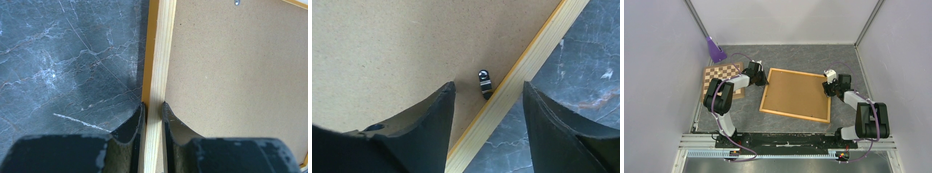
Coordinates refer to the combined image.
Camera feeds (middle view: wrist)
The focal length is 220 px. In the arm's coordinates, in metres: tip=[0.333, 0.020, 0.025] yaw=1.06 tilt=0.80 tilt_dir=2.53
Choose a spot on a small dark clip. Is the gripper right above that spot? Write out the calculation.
Small dark clip: at (484, 82)
Spot straight below the gripper: (486, 82)
Gap right in the picture ≈ -0.001 m
Gap up in the picture ≈ 0.000 m
Picture right, in the arm's axes = (cos(yaw), sin(yaw)) = (cos(1.06), sin(1.06)) = (0.489, 0.872)
Picture up, in the arm's axes = (-sin(yaw), cos(yaw)) = (-0.872, 0.489)
Move = gap right * picture right + gap up * picture up = -0.001 * (0.489, 0.872) + 0.000 * (-0.872, 0.489) = (0.000, -0.001) m
Target = tip + move = (0.333, 0.020) + (0.000, -0.001) = (0.333, 0.019) m
Length of the move = sqrt(0.000^2 + (-0.001)^2) = 0.001 m
Lined up (within 0.02 m)? 0.001 < 0.02, so yes
